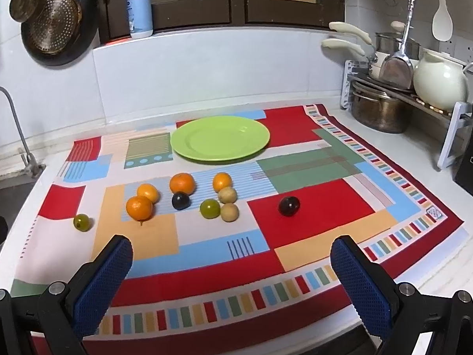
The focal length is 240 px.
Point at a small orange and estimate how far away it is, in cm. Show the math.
Location: (180, 182)
Edges: (169, 182), (195, 184)
Apparent span = √((195 - 169)² + (184 - 182)²) = 26 px
Real span ≈ 4.1 cm
Depth = focal length × real span / apparent span = 240 × 4.1 / 26 = 37.8 cm
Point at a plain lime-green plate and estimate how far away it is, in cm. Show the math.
Location: (215, 138)
Edges: (171, 138), (269, 138)
Apparent span = 269 - 171 = 98 px
Real span ≈ 21.4 cm
Depth = focal length × real span / apparent span = 240 × 21.4 / 98 = 52.4 cm
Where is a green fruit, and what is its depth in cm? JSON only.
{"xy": [209, 207], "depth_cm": 33.2}
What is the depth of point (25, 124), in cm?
49.0
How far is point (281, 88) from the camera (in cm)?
65.6
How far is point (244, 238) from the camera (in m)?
0.305
